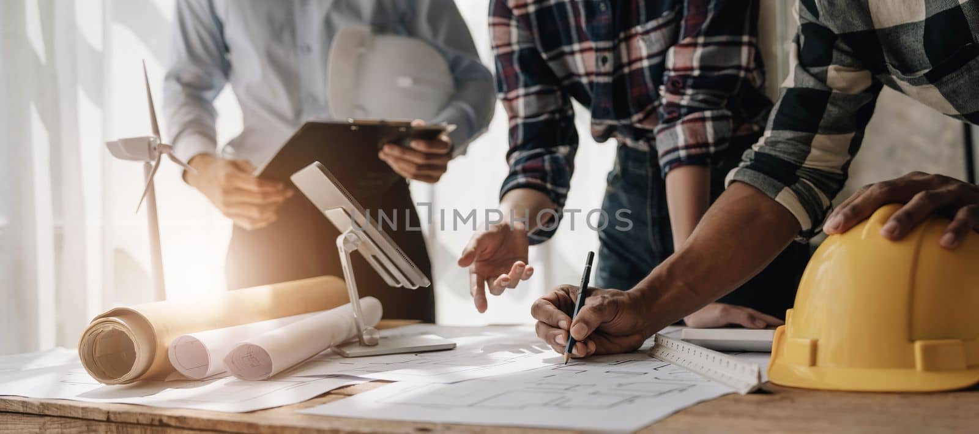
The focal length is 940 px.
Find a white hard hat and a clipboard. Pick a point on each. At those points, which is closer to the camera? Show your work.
White hard hat: at (386, 76), depth: about 198.3 cm
Clipboard: at (349, 151), depth: about 159.5 cm
Comparison: 159.5 < 198.3
Closer to the camera: clipboard
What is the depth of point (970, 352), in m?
0.788
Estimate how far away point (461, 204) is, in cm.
271.8
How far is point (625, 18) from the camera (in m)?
1.465
